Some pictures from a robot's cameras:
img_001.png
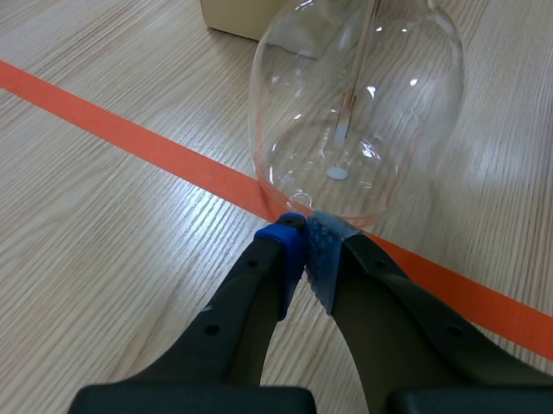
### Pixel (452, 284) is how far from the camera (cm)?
About 16.6 centimetres

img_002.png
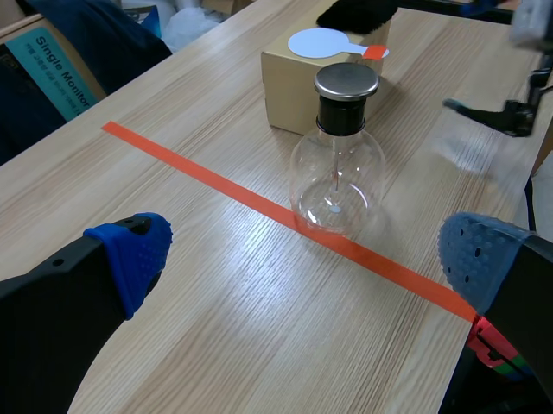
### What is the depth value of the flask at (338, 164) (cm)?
About 29.9 centimetres

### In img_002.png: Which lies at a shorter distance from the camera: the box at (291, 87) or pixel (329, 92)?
Pixel (329, 92)

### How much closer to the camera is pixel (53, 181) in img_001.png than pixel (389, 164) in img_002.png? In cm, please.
20.6 centimetres

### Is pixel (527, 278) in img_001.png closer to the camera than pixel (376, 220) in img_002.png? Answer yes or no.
Yes

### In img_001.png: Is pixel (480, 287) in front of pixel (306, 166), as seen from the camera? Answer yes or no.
Yes

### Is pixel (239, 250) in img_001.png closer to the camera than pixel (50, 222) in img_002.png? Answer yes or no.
Yes

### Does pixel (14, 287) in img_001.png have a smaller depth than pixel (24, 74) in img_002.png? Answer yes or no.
Yes

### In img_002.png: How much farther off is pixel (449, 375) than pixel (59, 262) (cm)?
About 18.7 centimetres

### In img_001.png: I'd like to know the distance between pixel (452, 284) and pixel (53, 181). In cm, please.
About 22.6 centimetres

